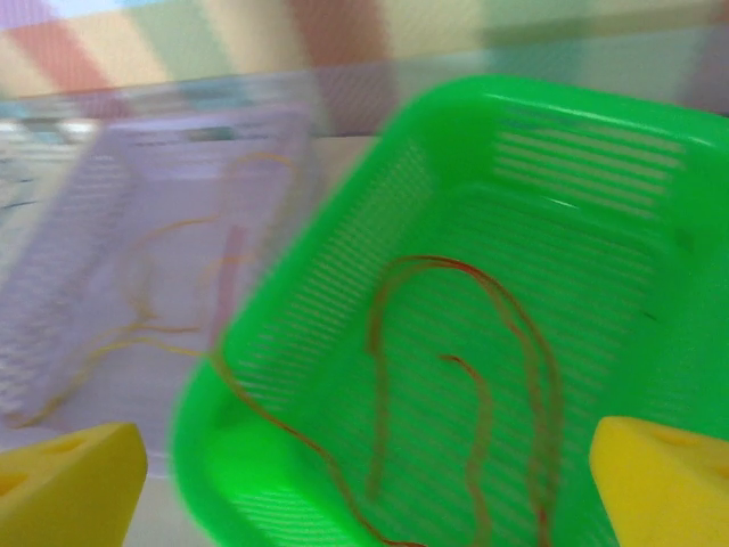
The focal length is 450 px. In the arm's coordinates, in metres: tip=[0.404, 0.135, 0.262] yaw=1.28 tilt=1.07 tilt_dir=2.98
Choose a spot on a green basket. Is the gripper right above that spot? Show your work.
Green basket: at (586, 198)
Going straight down, the gripper lands at: (448, 532)
Error right in the picture: about 0.140 m
Error up in the picture: about 0.232 m
Picture right, in the arm's axes = (cos(yaw), sin(yaw)) = (cos(1.28), sin(1.28)) = (0.287, 0.958)
Picture up, in the arm's axes = (-sin(yaw), cos(yaw)) = (-0.958, 0.287)
Move = error right * picture right + error up * picture up = 0.140 * (0.287, 0.958) + 0.232 * (-0.958, 0.287) = (-0.182, 0.201) m
New position = tip + move = (0.404, 0.135) + (-0.182, 0.201) = (0.222, 0.336) m
Distance to move = sqrt((-0.182)^2 + 0.201^2) = 0.271 m
Lined up (within 0.02 m)? 0.271 >= 0.02, so no
